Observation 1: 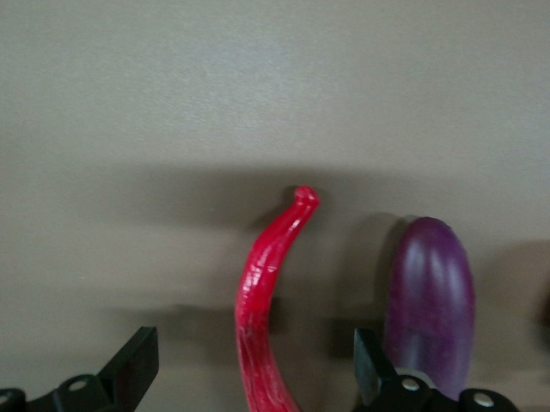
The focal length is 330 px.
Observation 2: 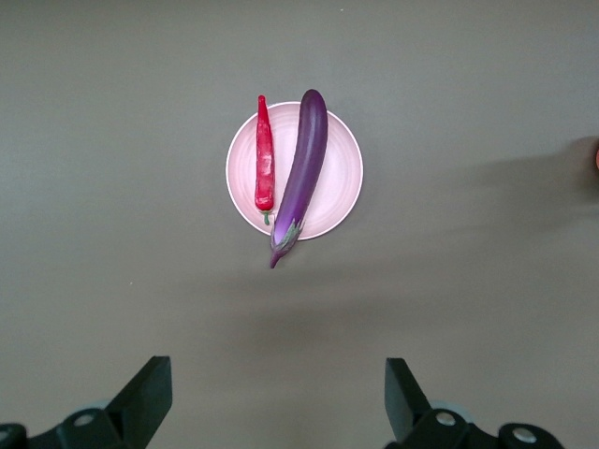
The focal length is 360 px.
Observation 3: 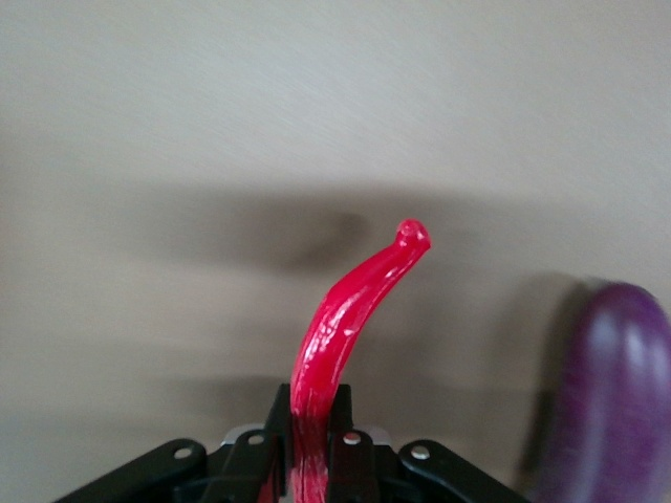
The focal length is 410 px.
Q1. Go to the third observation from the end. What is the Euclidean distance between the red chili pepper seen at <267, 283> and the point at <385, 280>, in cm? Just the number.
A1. 6.6

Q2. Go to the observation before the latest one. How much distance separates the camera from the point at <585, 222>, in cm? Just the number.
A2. 54.2

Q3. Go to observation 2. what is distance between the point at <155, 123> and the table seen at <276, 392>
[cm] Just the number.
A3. 46.0

